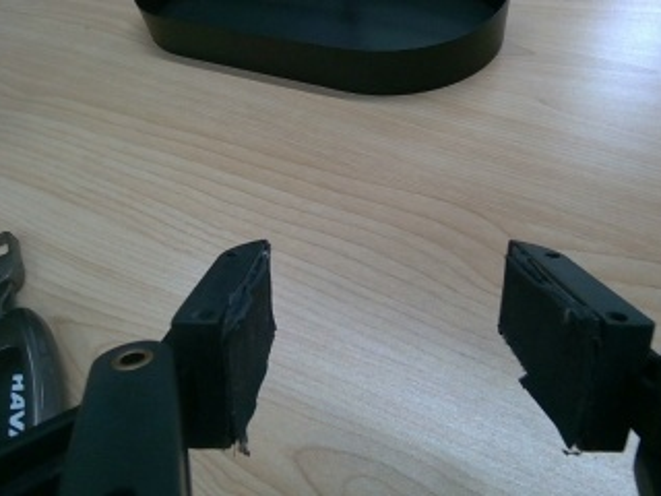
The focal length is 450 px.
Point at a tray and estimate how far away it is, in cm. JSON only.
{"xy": [325, 54], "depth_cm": 27.3}
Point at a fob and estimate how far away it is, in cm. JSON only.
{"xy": [1, 373], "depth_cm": 17.1}
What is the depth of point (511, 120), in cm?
25.2
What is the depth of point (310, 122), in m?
0.27
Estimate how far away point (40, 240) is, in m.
0.23
